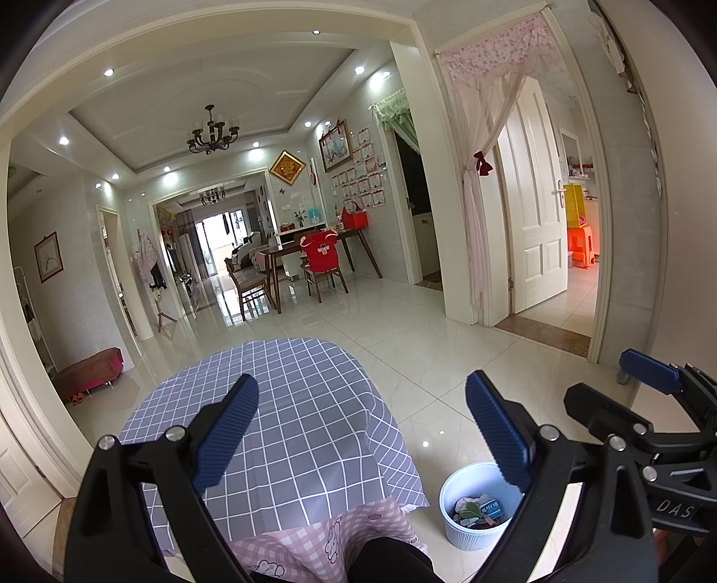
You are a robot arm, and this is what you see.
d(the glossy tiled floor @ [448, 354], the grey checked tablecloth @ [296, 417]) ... 1.44 meters
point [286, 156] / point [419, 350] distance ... 4.11 meters
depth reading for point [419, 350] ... 1.79 meters
